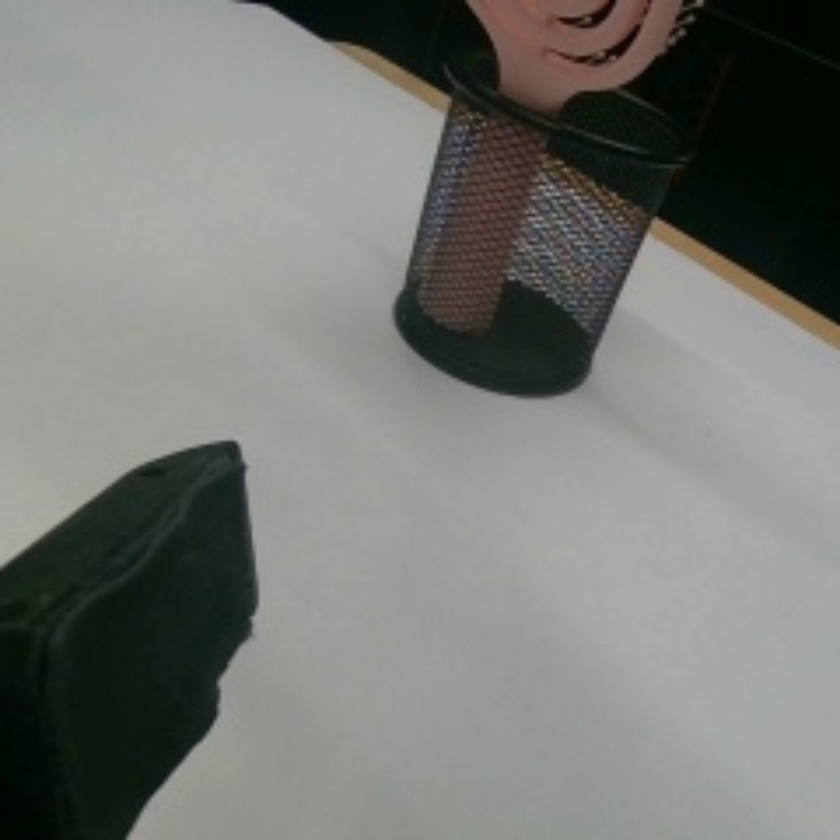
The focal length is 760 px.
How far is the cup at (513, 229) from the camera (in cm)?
26.8
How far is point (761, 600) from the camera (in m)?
0.240
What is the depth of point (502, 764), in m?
0.167
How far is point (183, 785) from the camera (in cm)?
14.3
